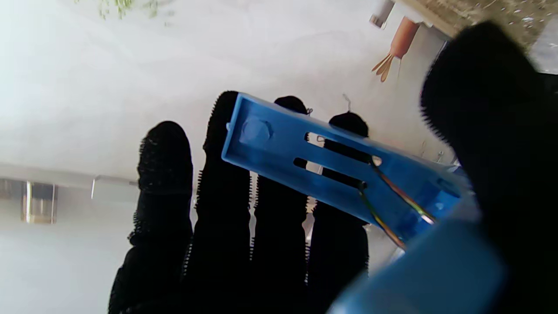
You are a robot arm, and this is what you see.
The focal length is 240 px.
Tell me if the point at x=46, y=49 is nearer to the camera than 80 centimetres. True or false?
true
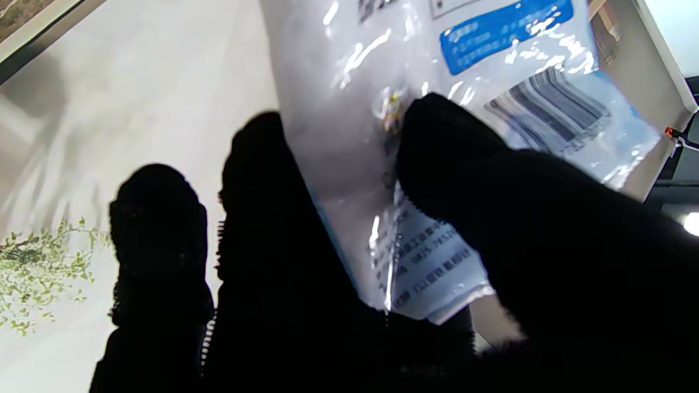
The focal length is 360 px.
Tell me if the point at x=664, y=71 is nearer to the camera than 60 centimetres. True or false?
false
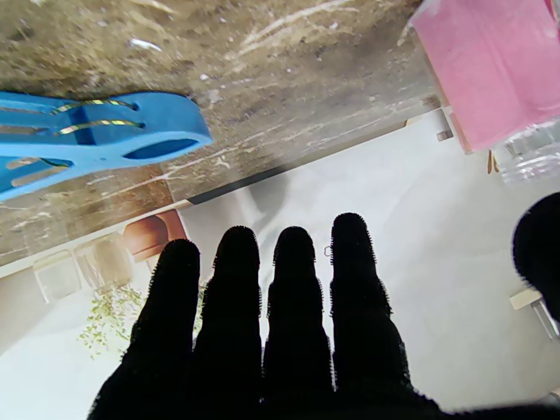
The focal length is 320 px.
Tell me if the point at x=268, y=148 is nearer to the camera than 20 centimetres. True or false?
false
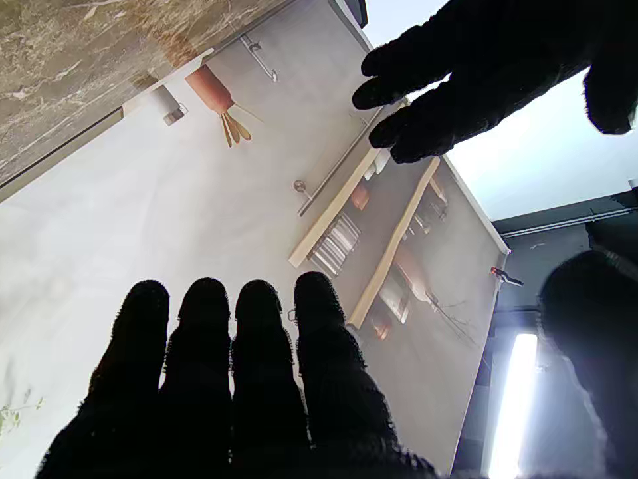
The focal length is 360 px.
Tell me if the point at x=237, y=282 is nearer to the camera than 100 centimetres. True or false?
true
